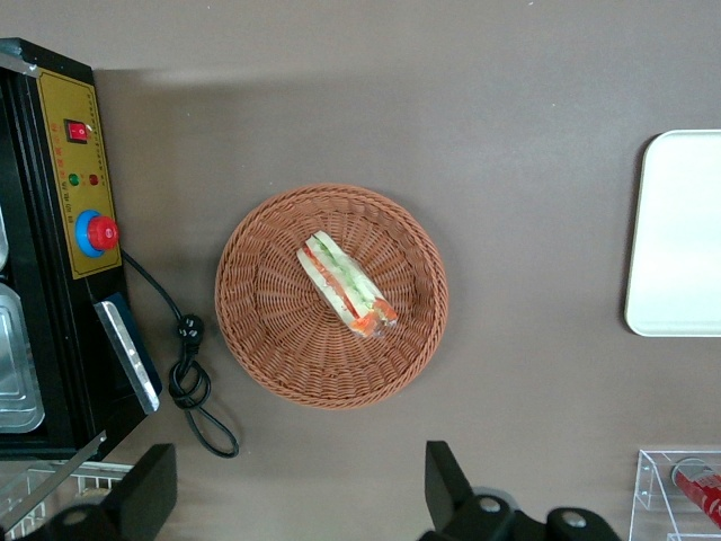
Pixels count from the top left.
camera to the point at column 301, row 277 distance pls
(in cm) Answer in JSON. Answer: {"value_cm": 58.6}
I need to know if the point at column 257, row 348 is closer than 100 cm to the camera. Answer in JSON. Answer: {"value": true}
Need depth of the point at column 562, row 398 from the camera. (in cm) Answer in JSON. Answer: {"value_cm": 61.4}
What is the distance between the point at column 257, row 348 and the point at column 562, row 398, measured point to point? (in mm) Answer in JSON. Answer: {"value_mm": 431}
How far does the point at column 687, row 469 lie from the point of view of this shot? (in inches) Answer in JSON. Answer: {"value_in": 24.4}
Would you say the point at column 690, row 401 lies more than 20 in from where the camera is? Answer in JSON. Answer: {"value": true}
